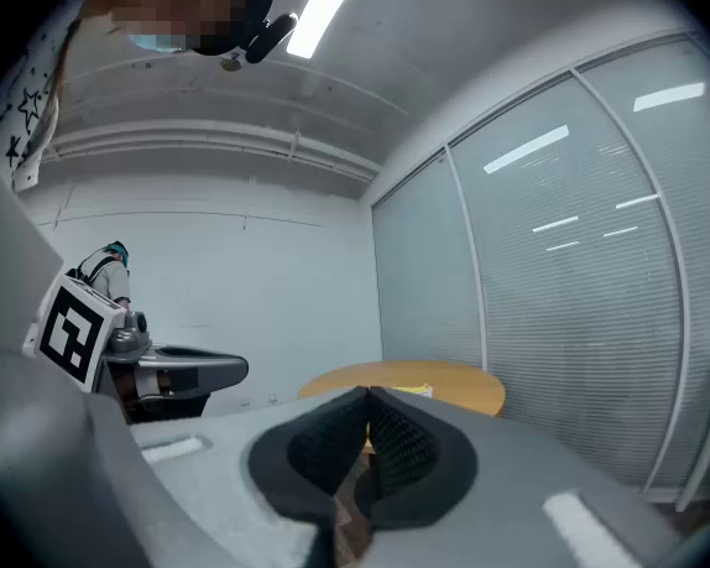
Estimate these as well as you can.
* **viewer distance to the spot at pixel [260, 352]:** 63.3in.
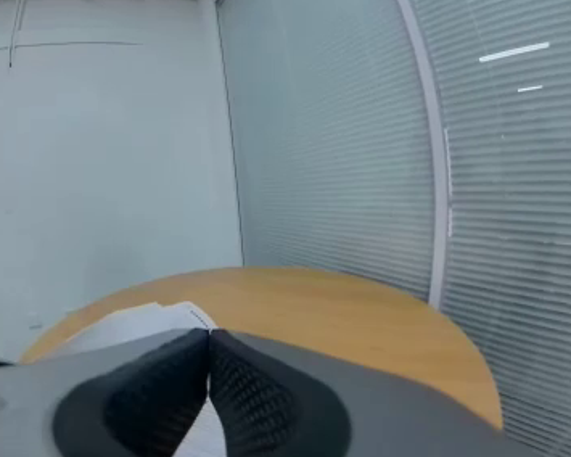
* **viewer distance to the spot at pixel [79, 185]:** 41.9in.
